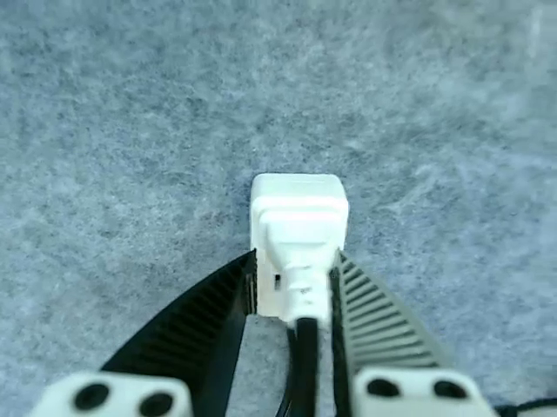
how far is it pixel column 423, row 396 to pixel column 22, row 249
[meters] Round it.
0.14 m.
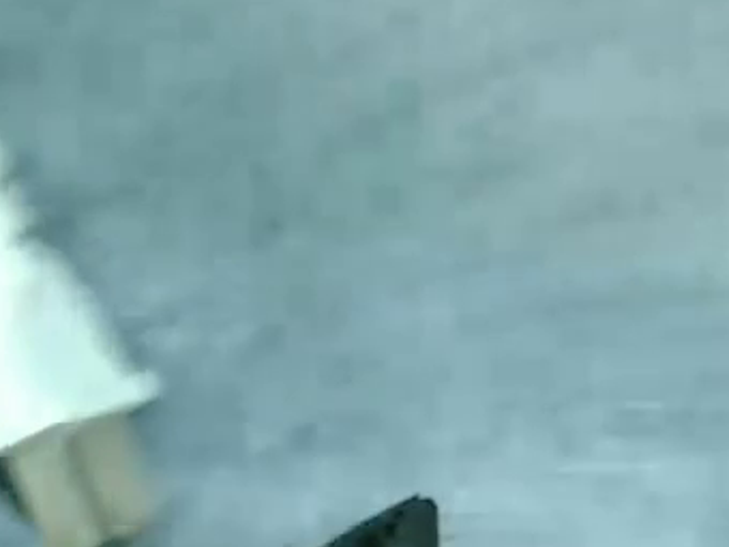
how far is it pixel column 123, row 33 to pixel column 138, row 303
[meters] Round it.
0.04 m.
